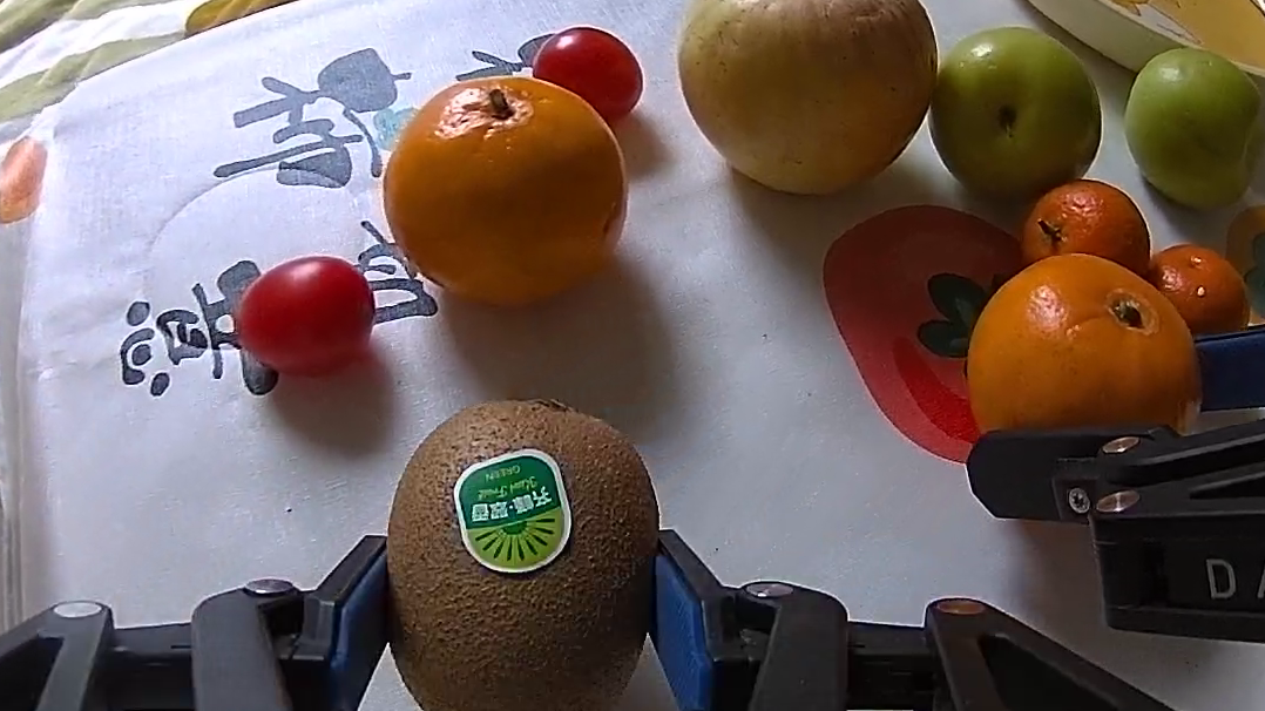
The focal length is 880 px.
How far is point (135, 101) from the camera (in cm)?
29.6
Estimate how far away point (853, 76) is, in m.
0.197
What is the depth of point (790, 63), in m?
0.199
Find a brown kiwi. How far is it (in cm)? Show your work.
Position in the image: (513, 657)
Edge pixels: (390, 580), (650, 580)
Size in the image = 650 - 390 = 260 px
Actual size: about 4.0 cm
Distance = focal length * actual size / size in the image = 880 * 4.0 / 260 = 13.5 cm
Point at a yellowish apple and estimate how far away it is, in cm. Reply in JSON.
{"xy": [806, 63], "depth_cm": 19.8}
